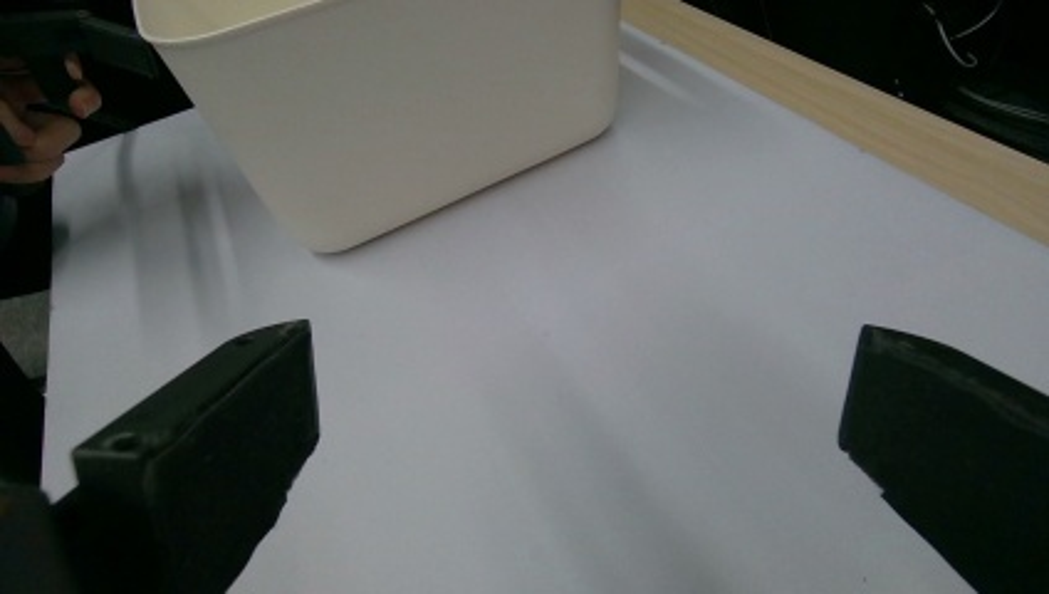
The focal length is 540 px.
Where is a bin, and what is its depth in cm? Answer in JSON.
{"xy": [379, 105], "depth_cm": 28.0}
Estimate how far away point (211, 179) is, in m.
0.42
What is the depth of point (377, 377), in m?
0.28
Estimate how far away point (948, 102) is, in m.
1.27
